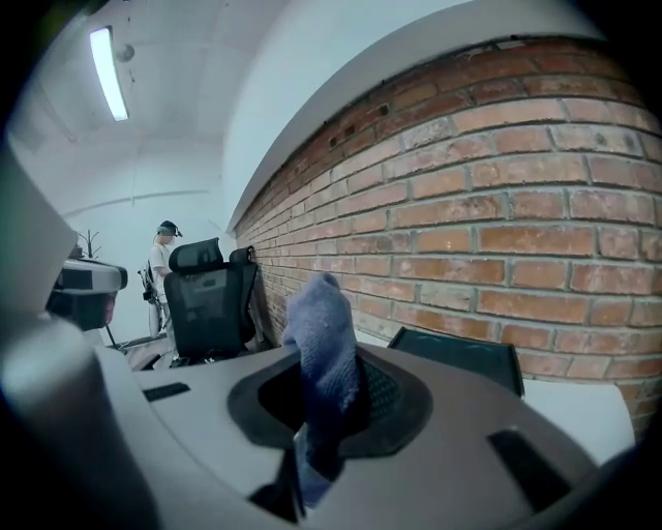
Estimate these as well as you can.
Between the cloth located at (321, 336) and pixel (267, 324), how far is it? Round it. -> Approximately 66 inches.
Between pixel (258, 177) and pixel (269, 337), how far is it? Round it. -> Approximately 62 inches.
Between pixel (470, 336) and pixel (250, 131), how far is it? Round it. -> Approximately 47 inches.
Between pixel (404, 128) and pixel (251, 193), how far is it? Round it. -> Approximately 38 inches.
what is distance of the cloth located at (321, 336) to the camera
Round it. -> Approximately 3 inches.
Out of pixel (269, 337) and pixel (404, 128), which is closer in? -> Pixel (404, 128).
